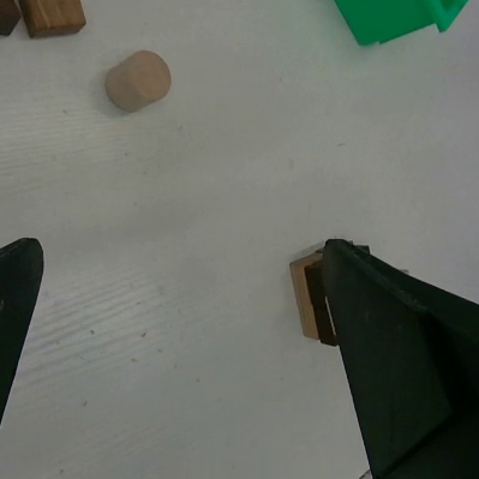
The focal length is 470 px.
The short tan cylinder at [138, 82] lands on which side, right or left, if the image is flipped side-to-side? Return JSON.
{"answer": "right"}
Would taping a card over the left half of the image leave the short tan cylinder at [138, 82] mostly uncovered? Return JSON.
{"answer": "no"}
